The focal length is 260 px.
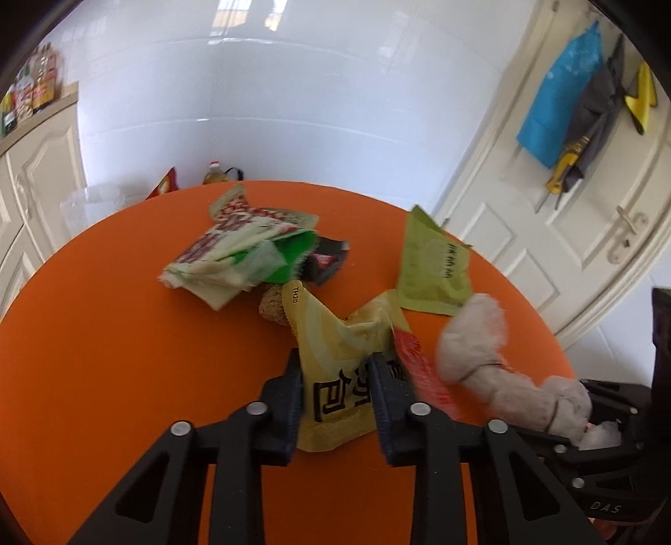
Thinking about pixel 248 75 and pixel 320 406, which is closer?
pixel 320 406

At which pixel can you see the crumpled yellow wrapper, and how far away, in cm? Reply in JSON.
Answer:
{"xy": [335, 377], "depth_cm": 9.8}

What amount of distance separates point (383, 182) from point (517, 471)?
3.052 feet

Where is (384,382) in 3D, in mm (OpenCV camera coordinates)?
(18, 36, 89)

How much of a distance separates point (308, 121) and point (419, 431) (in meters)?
0.783

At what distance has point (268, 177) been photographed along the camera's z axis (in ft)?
2.584

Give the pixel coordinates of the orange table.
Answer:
[126, 356]

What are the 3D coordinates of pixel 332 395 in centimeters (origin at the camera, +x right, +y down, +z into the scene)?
(-0.1, 4.5, 9.7)

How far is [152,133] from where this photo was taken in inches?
21.74

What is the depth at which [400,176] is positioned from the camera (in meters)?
0.855

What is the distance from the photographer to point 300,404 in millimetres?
85

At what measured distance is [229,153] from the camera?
687mm

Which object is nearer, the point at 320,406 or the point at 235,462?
the point at 235,462

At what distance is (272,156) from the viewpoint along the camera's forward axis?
2.383 ft

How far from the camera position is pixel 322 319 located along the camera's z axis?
0.099 m

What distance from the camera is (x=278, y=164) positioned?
2.475 ft

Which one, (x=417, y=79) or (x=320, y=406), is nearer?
(x=320, y=406)

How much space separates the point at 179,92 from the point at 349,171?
23.88 inches

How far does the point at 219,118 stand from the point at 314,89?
0.282 metres
